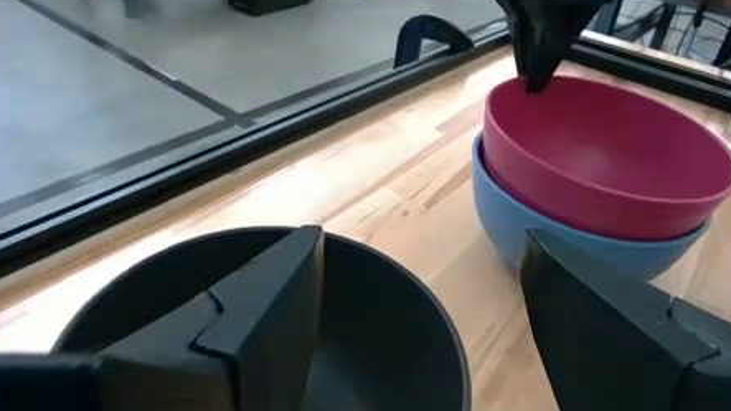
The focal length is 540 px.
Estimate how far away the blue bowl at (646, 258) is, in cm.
29.4
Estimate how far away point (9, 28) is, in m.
2.927
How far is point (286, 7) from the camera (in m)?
3.884
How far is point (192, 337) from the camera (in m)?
0.063
